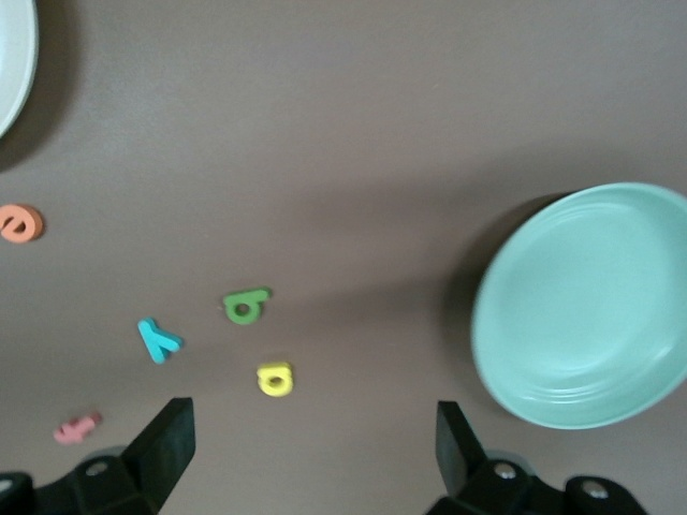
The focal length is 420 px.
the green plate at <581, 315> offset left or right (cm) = right by 20.1
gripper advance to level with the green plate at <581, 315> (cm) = 16.6
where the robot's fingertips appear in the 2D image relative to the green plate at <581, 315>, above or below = below
